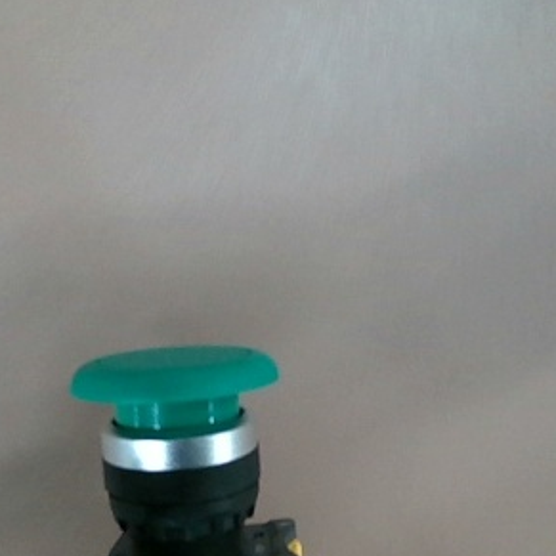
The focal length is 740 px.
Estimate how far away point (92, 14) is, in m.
0.240
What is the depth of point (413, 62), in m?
0.246
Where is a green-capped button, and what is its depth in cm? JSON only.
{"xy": [182, 390], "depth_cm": 13.1}
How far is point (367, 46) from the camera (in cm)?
24.4
